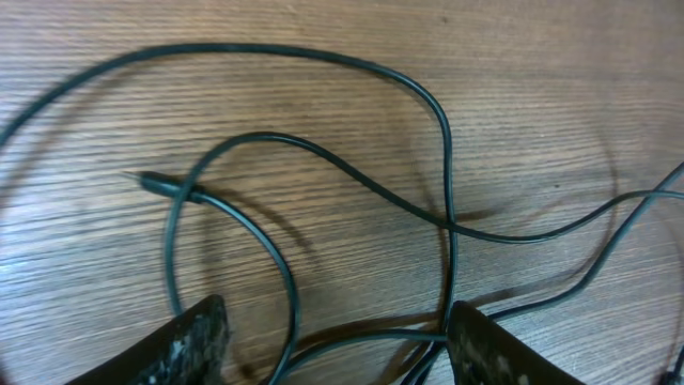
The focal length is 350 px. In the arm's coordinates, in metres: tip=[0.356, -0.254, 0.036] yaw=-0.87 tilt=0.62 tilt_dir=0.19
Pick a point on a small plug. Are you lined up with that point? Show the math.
Small plug: pixel (162, 185)
Where the gripper would land if it went straight down: (300, 284)
Error right in the image: about -0.051 m
Error up in the image: about 0.038 m
Image right, in the arm's axes = (cos(yaw), sin(yaw)) = (cos(-0.87), sin(-0.87)) = (0.645, -0.764)
Image up, in the arm's axes = (-sin(yaw), cos(yaw)) = (0.764, 0.645)
Move = error right * image right + error up * image up = -0.051 * (0.645, -0.764) + 0.038 * (0.764, 0.645) = (-0.004, 0.063) m
Goal = tip + move = (0.356, -0.254) + (-0.004, 0.063) = (0.352, -0.191) m
Distance to move = sqrt((-0.004)^2 + 0.063^2) = 0.063 m
Lined up (within 0.02 m)? 0.063 >= 0.02, so no
